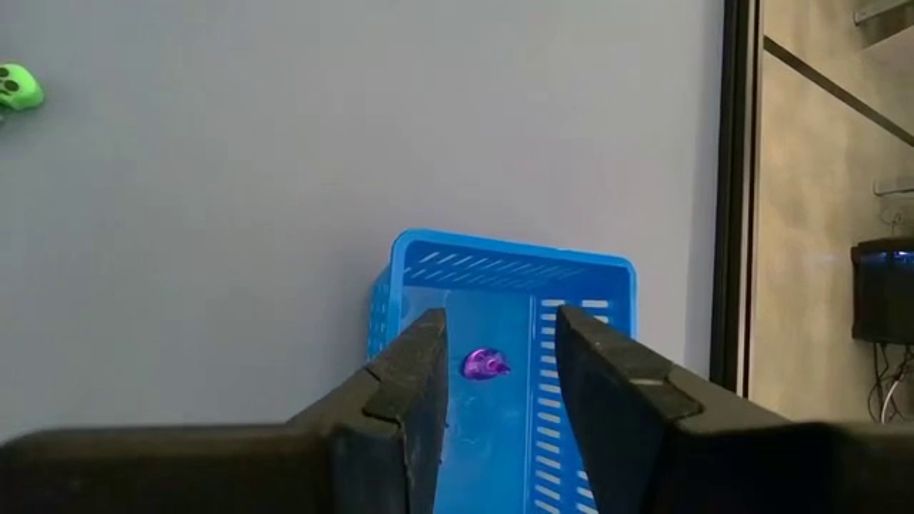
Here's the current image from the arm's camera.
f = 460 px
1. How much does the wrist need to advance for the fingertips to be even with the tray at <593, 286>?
Roughly 0.095 m ahead of the tips.
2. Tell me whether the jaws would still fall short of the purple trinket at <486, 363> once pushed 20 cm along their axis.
no
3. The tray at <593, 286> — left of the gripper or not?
no
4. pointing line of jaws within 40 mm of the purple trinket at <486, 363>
no
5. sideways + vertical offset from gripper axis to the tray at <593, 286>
It's 0.052 m to the right and 0.031 m down in the gripper's frame.
